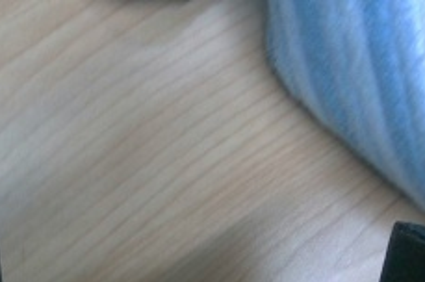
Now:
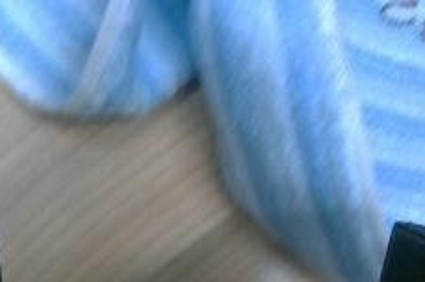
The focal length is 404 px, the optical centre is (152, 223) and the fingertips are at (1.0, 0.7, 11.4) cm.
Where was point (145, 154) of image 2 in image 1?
[197, 37]
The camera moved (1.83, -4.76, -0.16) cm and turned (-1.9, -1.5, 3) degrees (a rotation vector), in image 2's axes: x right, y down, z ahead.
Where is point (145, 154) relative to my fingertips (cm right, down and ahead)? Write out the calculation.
In image 1: (197, 37)
Lens distortion: small
Without the rotation = (197, 37) rotated by (1.9, 1.5, -3) degrees = (198, 17)
Disparity in y = 17 − 154 = -137 px
Pixels from centre = 17 − 223 = -206 px
Depth = (focal length × move down − pixels from centre × move ahead) ÷ disparity = (404 × (-4.76) − (-206) × (-0.16)) ÷ (-137) = (-1923.04 − 32.96) ÷ (-137) = -1956 ÷ (-137) = 14.3 cm
Right of the camera = (x − centre x) × depth ÷ focal length = (145 − 152) × 14.3 ÷ 404 = -0.2 cm
Down from the camera = (y − centre y) × depth ÷ focal length = (154 − 223) × 14.3 ÷ 404 = -2.4 cm
From the fingertips = (right, down, depth) − fingertips = (-0.2, -2.4, 14.3) − (1.0, 0.7, 11.4) = (-1.2, -3.1, 2.9) cm
Between the fingers? no
